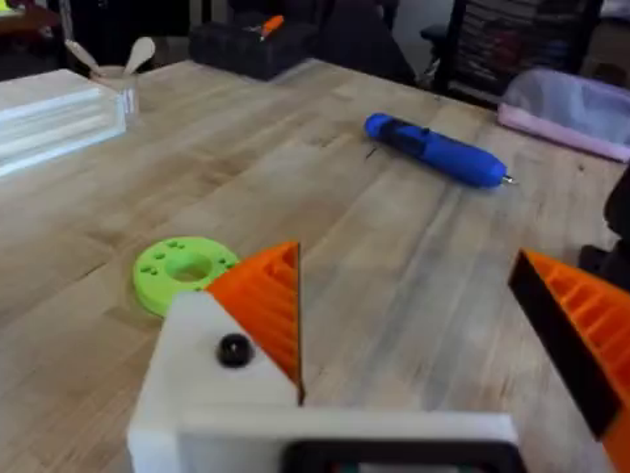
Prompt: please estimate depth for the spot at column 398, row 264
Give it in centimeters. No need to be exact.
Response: About 48 cm.

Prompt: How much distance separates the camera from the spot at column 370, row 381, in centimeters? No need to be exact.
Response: I'd estimate 36 cm.

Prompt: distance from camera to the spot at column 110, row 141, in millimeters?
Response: I'd estimate 608 mm.

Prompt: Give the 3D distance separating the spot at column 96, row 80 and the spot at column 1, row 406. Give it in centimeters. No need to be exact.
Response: The distance is about 47 cm.

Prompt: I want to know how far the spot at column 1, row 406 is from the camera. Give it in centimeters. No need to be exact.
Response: The depth is 30 cm.

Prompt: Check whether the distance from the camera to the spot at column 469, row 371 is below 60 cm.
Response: Yes.

